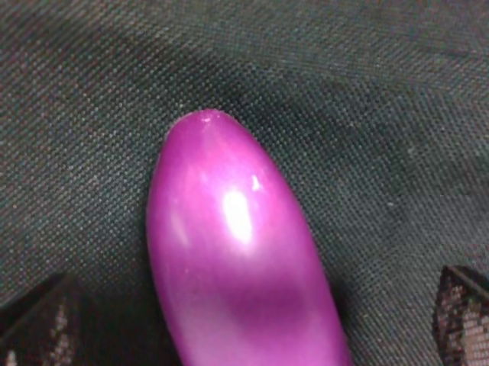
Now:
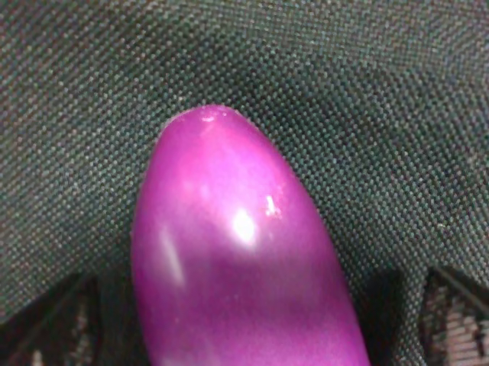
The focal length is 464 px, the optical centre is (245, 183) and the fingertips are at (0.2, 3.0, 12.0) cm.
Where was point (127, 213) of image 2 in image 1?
[138, 199]
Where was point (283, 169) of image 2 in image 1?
[264, 157]
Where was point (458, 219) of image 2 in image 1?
[403, 199]
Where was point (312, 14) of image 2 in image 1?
[283, 39]
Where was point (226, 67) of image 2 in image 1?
[217, 80]
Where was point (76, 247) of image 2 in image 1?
[94, 229]
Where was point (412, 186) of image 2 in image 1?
[366, 173]
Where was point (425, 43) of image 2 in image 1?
[371, 60]
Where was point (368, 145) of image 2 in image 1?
[330, 140]
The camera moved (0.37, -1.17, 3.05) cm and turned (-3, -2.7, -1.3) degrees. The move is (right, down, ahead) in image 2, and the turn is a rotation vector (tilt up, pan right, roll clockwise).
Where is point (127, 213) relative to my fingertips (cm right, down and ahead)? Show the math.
In image 1: (138, 199)
Lens distortion: small
With the camera's turn undone = (138, 199) rotated by (3, 2.7, 1.3) degrees = (161, 172)
Parallax in y = 172 − 213 = -41 px
Pixels from centre = 172 − 183 = -11 px
Depth = (focal length × move down − pixels from centre × move ahead) / parallax = (464 × (-1.17) − (-11) × 3.05) / (-41) = (-542.88 − (-33.55)) / (-41) = -509.33 / (-41) = 12.4 cm
Right of the camera = (x − centre x) × depth / focal length = (127 − 245) × 12.4 / 464 = -3.2 cm
Down from the camera = (y − centre y) × depth / focal length = (213 − 183) × 12.4 / 464 = 0.8 cm
Offset = (right, down, depth) − fingertips = (-3.2, 0.8, 12.4) − (0.2, 3.0, 12.0) = (-3.4, -2.2, 0.4) cm
Would the fingertips close on that exact spot? no
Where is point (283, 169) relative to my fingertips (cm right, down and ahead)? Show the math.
In image 1: (264, 157)
Lens distortion: small
With the camera's turn undone = (264, 157) rotated by (3, 2.7, 1.3) degrees = (287, 133)
Parallax in y = 133 − 169 = -36 px
Pixels from centre = 133 − 183 = -50 px
Depth = (focal length × move down − pixels from centre × move ahead) / parallax = (464 × (-1.17) − (-50) × 3.05) / (-36) = (-542.88 − (-152.5)) / (-36) = -390.38 / (-36) = 10.8 cm
Right of the camera = (x − centre x) × depth / focal length = (283 − 245) × 10.8 / 464 = 0.9 cm
Down from the camera = (y − centre y) × depth / focal length = (169 − 183) × 10.8 / 464 = -0.3 cm
Offset = (right, down, depth) − fingertips = (0.9, -0.3, 10.8) − (0.2, 3.0, 12.0) = (0.7, -3.3, -1.2) cm
Would the fingertips close on that exact spot? no
